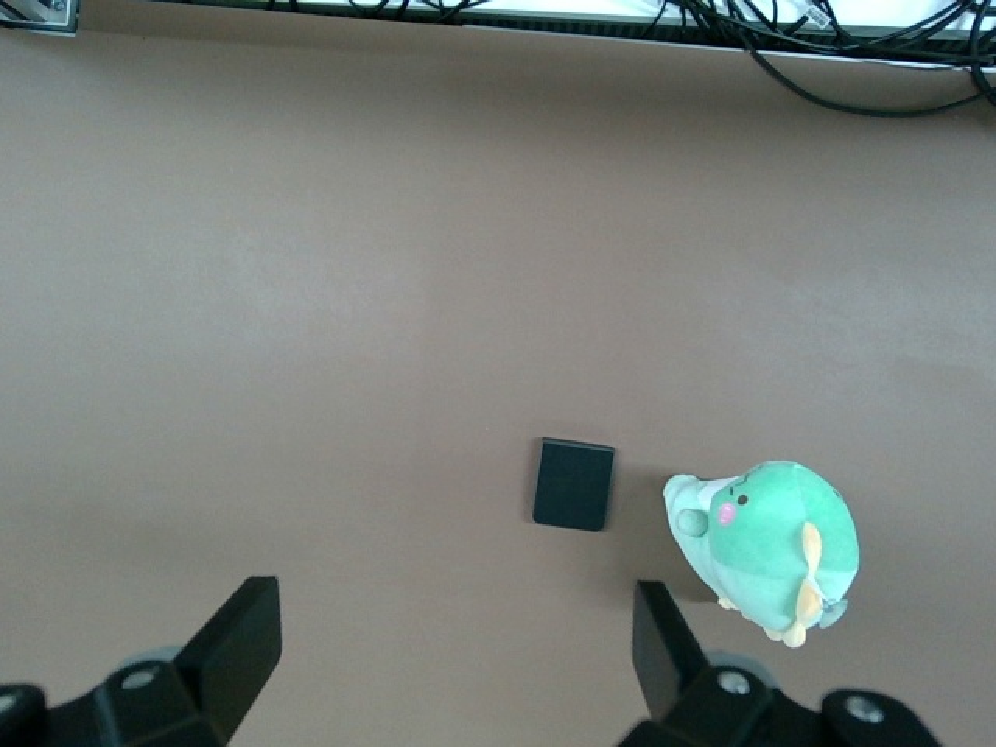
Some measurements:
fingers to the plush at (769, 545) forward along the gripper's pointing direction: 249 millimeters
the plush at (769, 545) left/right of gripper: right
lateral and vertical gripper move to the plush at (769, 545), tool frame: 202 millimeters to the right; 90 millimeters down
